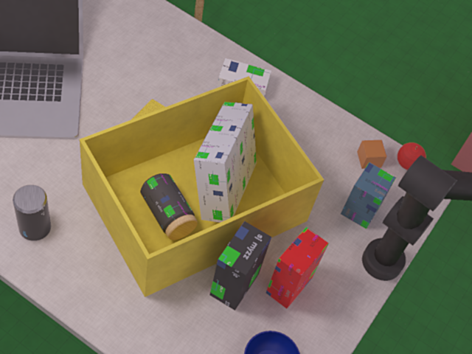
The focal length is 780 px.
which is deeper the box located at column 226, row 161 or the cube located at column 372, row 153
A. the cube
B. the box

A

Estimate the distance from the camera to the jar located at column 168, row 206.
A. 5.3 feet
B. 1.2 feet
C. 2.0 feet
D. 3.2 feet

A

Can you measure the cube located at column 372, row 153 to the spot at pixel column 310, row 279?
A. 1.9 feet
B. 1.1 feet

B

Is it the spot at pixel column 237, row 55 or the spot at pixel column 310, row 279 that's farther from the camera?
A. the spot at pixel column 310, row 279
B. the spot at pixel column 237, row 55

B

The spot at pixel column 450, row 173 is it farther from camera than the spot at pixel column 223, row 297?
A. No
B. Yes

A

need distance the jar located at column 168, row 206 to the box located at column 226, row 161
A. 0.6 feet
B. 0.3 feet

A

